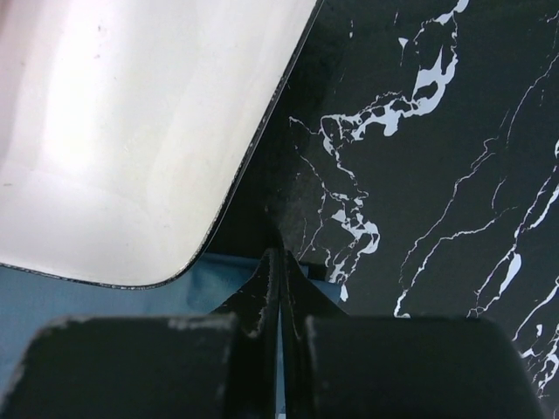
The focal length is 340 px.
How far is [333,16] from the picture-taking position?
0.404ft

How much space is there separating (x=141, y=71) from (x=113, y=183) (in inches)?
1.38

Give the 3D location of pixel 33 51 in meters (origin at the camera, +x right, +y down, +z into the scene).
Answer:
(-0.071, -0.046, 0.096)

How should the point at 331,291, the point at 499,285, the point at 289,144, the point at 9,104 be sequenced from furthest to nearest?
the point at 499,285, the point at 331,291, the point at 289,144, the point at 9,104

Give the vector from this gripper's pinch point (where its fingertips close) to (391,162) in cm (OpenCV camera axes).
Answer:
(5.0, -4.2, 0.3)

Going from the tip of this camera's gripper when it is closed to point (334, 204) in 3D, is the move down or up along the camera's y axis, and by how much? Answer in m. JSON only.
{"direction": "up", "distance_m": 0.023}

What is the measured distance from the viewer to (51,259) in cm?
10.2

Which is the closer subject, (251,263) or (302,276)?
(302,276)

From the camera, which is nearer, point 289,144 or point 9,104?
point 9,104

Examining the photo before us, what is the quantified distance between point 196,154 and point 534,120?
159 millimetres

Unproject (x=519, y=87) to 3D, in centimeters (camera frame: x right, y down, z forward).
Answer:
(10.7, -5.7, 15.3)

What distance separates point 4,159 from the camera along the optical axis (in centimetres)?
10.2

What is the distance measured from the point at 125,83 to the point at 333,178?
87mm

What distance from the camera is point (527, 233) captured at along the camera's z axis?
0.19m

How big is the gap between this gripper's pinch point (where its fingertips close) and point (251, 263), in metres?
0.01

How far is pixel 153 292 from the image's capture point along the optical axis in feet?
0.47

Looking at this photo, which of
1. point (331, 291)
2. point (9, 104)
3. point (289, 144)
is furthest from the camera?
point (331, 291)

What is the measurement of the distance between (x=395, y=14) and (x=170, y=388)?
14.4 centimetres

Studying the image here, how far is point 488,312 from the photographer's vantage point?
0.679ft

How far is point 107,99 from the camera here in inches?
3.94

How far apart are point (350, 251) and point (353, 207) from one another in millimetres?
23

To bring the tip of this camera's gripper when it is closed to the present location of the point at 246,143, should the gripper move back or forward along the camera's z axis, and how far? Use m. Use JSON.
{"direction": "back", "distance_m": 0.043}

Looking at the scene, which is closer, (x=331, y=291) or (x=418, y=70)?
(x=418, y=70)

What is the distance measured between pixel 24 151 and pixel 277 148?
8.4cm

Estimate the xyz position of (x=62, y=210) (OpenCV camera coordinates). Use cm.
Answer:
(-6.8, -0.1, 10.5)

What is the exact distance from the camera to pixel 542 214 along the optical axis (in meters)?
0.19

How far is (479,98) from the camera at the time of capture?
15.0 centimetres
